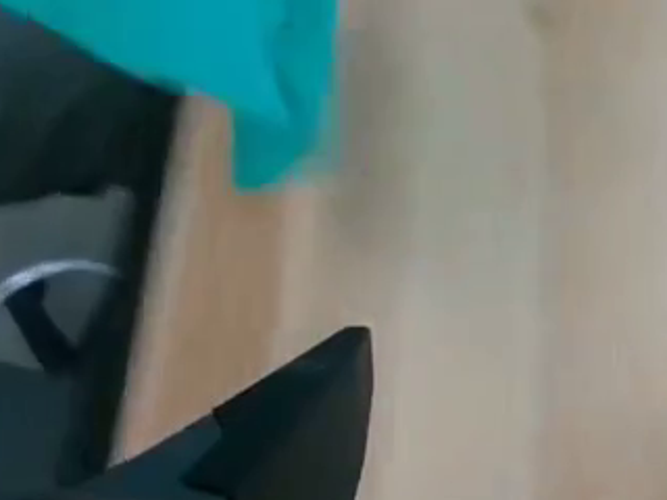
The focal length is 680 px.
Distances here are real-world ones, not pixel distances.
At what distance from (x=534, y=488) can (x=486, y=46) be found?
0.462 ft

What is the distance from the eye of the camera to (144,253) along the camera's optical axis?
10.35 inches

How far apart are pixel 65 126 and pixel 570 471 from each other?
19.42 inches

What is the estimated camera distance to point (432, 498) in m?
0.19

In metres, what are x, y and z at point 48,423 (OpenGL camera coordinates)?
(-0.186, -0.117, -0.501)

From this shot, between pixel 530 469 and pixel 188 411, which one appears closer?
pixel 530 469

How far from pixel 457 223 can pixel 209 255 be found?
0.09m

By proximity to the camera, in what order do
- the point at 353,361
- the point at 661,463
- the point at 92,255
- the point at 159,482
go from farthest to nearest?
the point at 92,255 → the point at 661,463 → the point at 353,361 → the point at 159,482

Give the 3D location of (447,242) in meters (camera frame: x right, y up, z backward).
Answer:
(0.036, 0.002, -0.207)

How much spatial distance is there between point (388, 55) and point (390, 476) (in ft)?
0.46

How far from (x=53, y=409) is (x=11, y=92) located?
0.23m

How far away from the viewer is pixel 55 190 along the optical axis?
1.977 feet

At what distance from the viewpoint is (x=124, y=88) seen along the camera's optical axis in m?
0.56

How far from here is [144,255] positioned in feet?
0.86

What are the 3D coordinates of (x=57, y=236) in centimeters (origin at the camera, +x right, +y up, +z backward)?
(-46.8, 2.4, -129.3)

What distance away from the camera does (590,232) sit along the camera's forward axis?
0.613 feet

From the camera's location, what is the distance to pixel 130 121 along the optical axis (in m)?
0.57

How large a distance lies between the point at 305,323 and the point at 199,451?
15.1 centimetres

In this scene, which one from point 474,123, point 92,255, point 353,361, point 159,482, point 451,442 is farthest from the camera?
point 92,255

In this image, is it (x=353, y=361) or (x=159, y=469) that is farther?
(x=353, y=361)

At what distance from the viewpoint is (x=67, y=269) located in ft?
3.97

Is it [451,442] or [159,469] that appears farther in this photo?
[451,442]

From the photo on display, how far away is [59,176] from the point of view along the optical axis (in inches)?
23.16
